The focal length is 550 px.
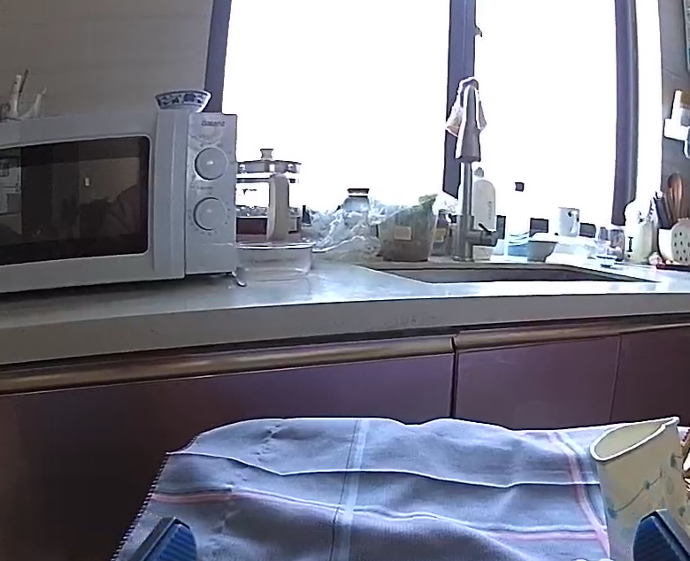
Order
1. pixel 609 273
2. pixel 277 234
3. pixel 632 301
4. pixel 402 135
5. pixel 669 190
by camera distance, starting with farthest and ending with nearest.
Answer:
pixel 669 190, pixel 402 135, pixel 609 273, pixel 277 234, pixel 632 301

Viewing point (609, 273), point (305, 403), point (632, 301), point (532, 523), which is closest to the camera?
point (532, 523)

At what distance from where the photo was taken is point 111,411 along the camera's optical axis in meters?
0.569

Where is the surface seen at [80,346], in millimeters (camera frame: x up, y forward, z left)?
(-63, 553, 297)

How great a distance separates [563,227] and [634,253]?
414mm

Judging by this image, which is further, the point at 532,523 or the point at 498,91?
the point at 498,91

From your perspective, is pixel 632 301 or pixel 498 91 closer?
pixel 632 301

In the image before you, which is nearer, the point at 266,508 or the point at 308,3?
the point at 266,508

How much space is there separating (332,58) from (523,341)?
0.948m

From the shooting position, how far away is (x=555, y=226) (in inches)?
59.01

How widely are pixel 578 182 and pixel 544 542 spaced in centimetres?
166.0

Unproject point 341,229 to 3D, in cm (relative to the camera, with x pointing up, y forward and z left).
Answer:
(11.5, 123.3, 1.0)

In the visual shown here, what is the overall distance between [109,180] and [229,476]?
0.543 metres

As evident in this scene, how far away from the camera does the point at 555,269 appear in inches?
53.84

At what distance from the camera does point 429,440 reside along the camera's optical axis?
15.99 inches

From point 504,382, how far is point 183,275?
499 millimetres

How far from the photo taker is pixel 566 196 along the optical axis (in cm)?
161.7

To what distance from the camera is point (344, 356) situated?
668mm

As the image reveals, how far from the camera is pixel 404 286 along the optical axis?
31.43 inches

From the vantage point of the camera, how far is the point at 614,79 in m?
1.743

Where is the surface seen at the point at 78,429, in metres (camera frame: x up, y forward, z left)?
(-0.157, 0.556, 0.312)

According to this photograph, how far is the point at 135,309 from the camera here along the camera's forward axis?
61.3cm

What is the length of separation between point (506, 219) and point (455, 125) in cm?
35.6
